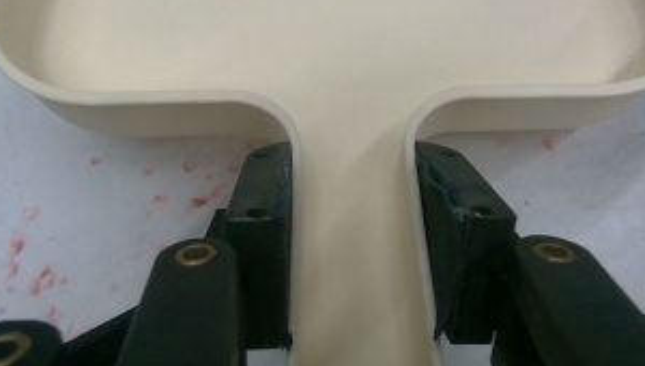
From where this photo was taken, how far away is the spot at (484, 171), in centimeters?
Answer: Around 13.2 centimeters
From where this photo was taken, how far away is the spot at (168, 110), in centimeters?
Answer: Around 10.6 centimeters
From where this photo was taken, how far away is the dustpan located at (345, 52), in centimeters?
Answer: Around 13.8 centimeters
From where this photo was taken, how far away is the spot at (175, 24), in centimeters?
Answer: Around 14.6 centimeters
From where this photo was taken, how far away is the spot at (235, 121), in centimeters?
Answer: Around 11.0 centimeters
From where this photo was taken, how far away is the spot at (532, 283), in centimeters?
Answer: Around 6.5 centimeters
